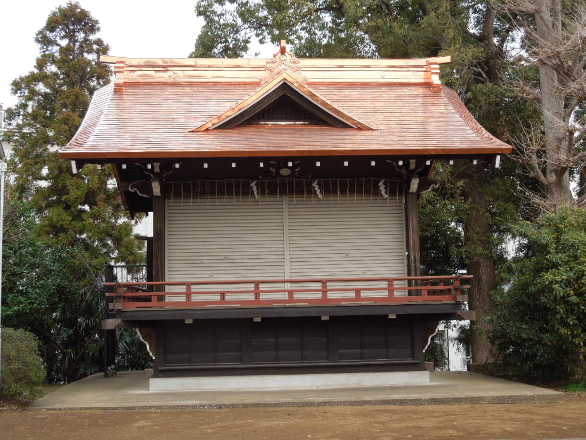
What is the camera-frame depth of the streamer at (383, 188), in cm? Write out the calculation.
Edges: (381, 179), (385, 198)
Actual size across the view ≈ 39.6 cm
Size in the image = √((385 − 381)² + (198 − 179)²) = 19 px
Focal length ≈ 730 px
Depth = focal length × actual size / size in the image = 730 × 39.6 / 19 = 1521.5 cm
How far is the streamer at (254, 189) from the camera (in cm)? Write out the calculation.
Edges: (255, 180), (257, 198)
Actual size across the view ≈ 36.9 cm
Size in the image = √((257 − 255)² + (198 − 180)²) = 18 px
Depth = focal length × actual size / size in the image = 730 × 36.9 / 18 = 1496.5 cm
